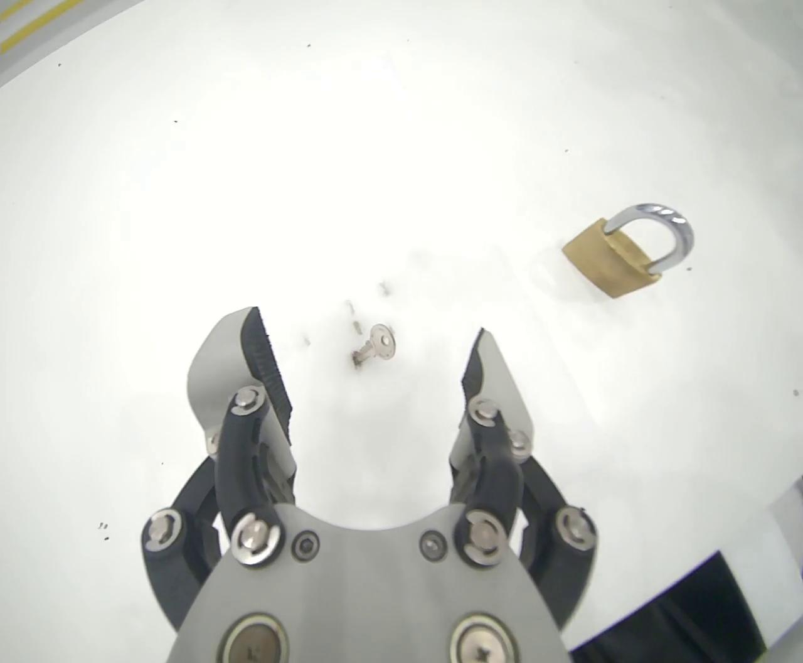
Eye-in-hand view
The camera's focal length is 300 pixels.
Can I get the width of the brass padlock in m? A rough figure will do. Side to side, the width of the brass padlock is about 0.06 m.
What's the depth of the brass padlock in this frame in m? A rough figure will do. The photo places the brass padlock at a depth of 0.16 m.
